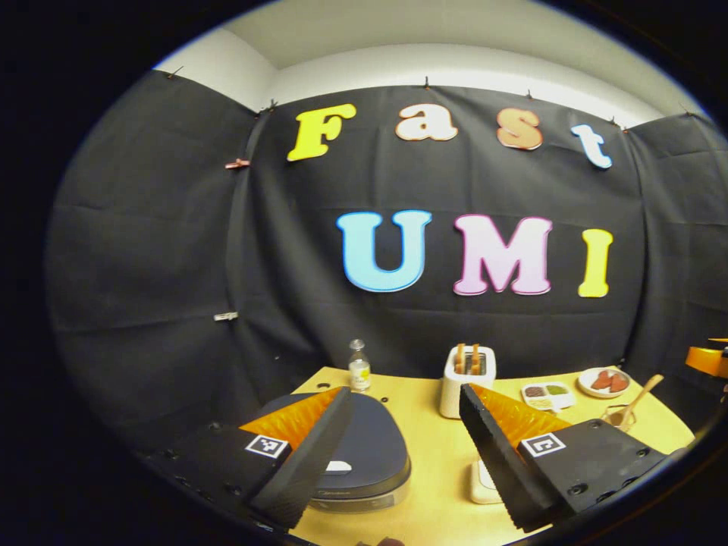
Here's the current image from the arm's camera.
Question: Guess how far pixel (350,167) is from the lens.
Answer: 85.7 centimetres.

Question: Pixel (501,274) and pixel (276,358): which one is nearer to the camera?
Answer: Pixel (501,274).

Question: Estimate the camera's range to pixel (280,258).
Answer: 92.5 centimetres.

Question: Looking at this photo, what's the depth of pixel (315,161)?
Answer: 89.9 centimetres.

